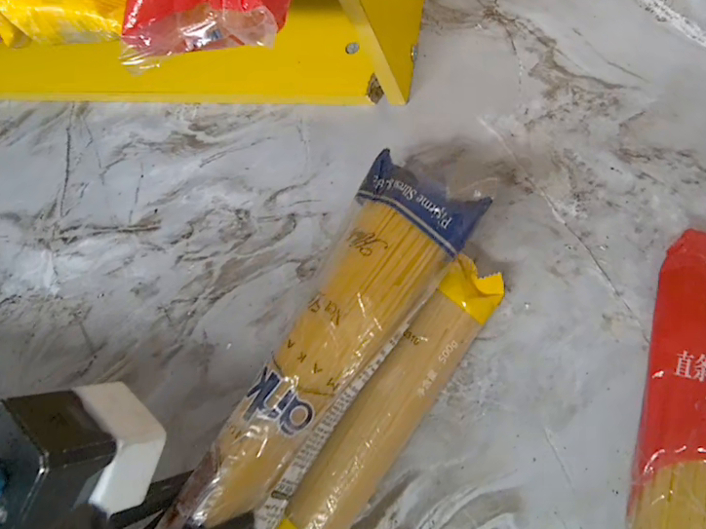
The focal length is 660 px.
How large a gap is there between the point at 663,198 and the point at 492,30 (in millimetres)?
159

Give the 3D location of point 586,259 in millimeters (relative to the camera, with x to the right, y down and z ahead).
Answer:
(135, -3, 367)

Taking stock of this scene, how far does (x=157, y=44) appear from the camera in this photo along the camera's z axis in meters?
0.30

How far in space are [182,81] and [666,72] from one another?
1.107ft

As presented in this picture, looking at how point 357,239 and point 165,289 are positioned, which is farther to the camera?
point 165,289

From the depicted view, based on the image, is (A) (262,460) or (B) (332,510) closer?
(A) (262,460)

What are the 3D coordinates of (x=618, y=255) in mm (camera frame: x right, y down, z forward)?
(152, -5, 362)

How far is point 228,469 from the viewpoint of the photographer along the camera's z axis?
1.059 ft

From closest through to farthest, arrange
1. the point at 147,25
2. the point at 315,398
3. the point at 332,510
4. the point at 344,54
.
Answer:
the point at 147,25 → the point at 315,398 → the point at 332,510 → the point at 344,54

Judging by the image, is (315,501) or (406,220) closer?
(406,220)

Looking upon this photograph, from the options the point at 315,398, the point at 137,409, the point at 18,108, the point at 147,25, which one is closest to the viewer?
the point at 137,409

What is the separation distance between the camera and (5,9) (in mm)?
315

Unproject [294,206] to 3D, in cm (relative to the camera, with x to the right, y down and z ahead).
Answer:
(-3.7, -3.8, 44.0)

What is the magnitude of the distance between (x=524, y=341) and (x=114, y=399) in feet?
0.70

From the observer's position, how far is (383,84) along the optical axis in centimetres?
41.5

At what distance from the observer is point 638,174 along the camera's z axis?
370 mm

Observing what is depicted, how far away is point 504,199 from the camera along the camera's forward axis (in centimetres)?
39.2

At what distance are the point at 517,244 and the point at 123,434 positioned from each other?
23.4 cm

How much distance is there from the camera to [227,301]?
0.43 m

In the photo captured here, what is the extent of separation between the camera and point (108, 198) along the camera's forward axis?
0.49 meters

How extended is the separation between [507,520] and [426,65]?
26.6cm

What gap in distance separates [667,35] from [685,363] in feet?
0.66

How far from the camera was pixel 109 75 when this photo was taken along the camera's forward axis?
51.4cm
